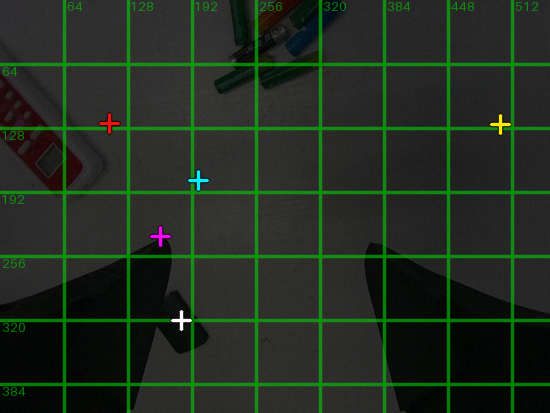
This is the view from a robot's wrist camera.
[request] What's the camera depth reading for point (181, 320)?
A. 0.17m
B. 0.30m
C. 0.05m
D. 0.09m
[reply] B
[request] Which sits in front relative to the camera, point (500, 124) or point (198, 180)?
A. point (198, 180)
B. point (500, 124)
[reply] B
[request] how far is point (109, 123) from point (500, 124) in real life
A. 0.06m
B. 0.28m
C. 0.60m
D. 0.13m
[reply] B
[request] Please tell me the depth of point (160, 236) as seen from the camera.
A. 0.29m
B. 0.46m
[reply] A
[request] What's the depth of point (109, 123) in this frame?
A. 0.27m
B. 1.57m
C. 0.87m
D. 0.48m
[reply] A
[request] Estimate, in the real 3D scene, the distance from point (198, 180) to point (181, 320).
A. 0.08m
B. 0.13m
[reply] B
